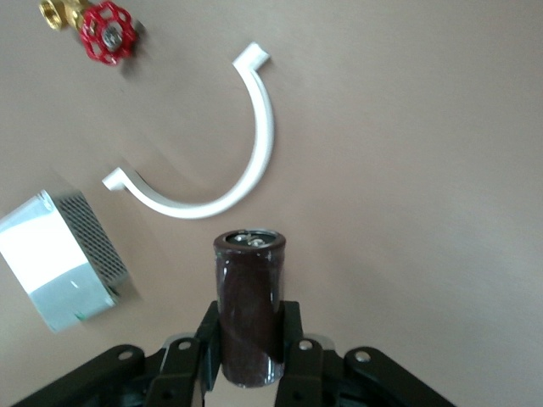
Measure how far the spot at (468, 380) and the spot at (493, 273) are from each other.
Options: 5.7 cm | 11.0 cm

11.0 cm

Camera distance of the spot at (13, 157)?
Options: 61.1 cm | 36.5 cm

36.5 cm

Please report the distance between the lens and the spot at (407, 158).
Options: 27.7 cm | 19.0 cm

27.7 cm

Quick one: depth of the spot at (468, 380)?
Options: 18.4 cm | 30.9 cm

30.9 cm

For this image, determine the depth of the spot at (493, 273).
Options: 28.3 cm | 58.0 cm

28.3 cm

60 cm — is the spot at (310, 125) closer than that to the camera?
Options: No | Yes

Yes

